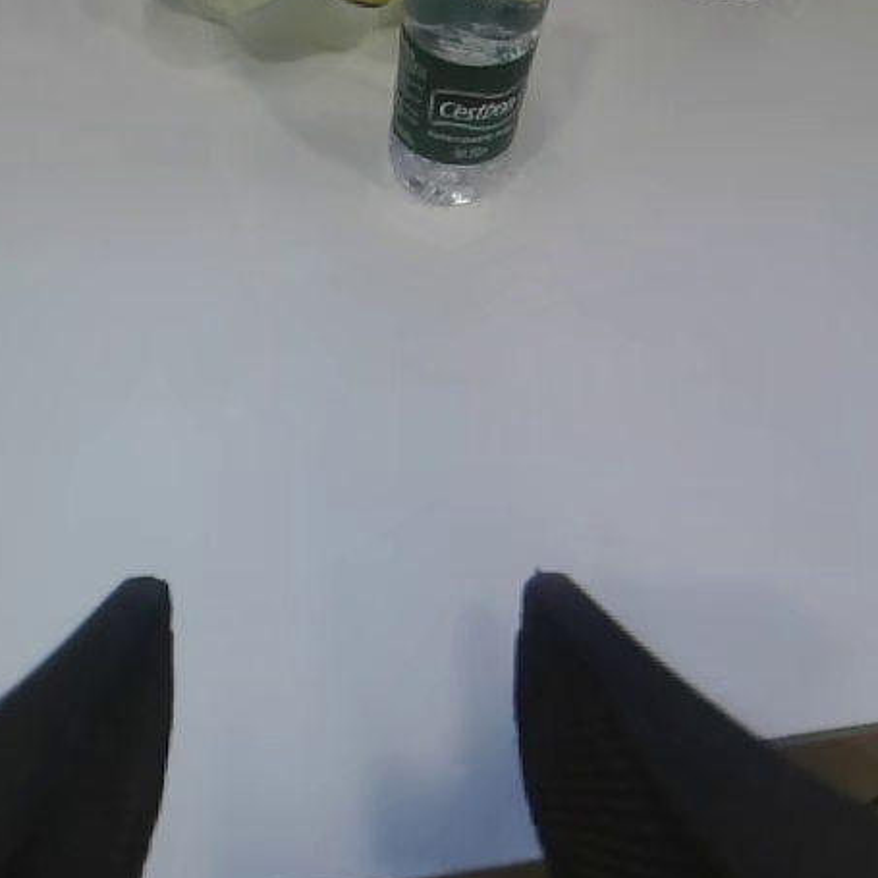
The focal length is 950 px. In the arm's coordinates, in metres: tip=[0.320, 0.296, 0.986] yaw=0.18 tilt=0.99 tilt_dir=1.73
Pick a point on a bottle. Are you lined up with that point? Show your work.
Bottle: pixel (467, 89)
Going straight down, the gripper lands: below the picture
Gap right in the picture ≈ 0.059 m
Gap up in the picture ≈ 0.296 m
Picture right, in the arm's axes = (cos(yaw), sin(yaw)) = (cos(0.18), sin(0.18)) = (0.984, 0.179)
Picture up, in the arm's axes = (-sin(yaw), cos(yaw)) = (-0.179, 0.984)
Move = gap right · picture right + gap up · picture up = 0.059 · (0.984, 0.179) + 0.296 · (-0.179, 0.984) = (0.005, 0.302) m
Goal = tip + move = (0.320, 0.296) + (0.005, 0.302) = (0.325, 0.598) m
Length of the move = √(0.005² + 0.302²) = 0.302 m
Lined up (within 0.02 m)? 0.302 ≥ 0.02, so no
